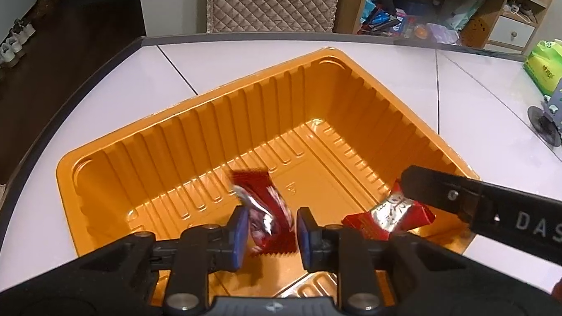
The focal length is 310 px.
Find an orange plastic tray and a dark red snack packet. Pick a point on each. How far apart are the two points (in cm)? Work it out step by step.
Orange plastic tray: pixel (333, 136), depth ≈ 30.9 cm
Dark red snack packet: pixel (271, 220), depth ≈ 15.1 cm
Offset in the image plane ≈ 7.5 cm
Depth offset = 30.9 - 15.1 = 15.8 cm
Straight-line distance = √(offset in the image plane² + depth offset²) = √(7.5² + 15.8²) = 17.5 cm
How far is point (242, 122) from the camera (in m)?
0.267
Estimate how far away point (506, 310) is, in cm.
4.5
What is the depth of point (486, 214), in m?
0.095
